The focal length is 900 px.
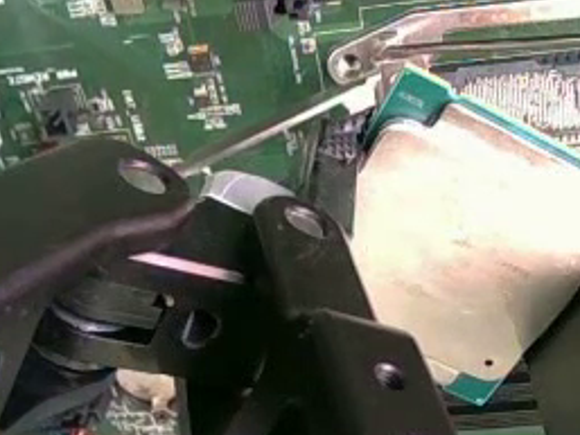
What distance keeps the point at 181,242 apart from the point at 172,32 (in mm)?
95

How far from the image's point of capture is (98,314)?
11.2cm

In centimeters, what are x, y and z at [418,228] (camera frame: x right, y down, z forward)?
(2.1, 0.2, 14.3)

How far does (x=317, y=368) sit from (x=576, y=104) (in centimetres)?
12.6

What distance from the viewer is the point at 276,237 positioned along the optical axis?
0.388ft

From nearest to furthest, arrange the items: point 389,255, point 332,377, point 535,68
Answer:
point 332,377 → point 389,255 → point 535,68

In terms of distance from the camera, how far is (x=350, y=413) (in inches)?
3.29

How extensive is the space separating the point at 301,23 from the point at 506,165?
0.07m

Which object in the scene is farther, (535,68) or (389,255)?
(535,68)

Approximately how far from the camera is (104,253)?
102mm

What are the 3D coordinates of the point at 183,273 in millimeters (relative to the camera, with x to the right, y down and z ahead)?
(-13, 7, 112)

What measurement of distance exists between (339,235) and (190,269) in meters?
0.02

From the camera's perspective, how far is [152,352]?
115 millimetres

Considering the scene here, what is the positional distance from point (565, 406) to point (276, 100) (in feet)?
0.33

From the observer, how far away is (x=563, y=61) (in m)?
0.19

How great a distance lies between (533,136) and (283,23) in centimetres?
7.5

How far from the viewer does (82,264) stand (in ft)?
0.32

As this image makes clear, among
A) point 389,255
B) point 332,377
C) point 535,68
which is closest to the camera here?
point 332,377

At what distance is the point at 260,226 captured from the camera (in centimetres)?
12.1

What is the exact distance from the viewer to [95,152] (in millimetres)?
113

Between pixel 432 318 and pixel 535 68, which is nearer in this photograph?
pixel 432 318

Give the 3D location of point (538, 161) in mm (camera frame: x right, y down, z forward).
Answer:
(39, -9, 137)
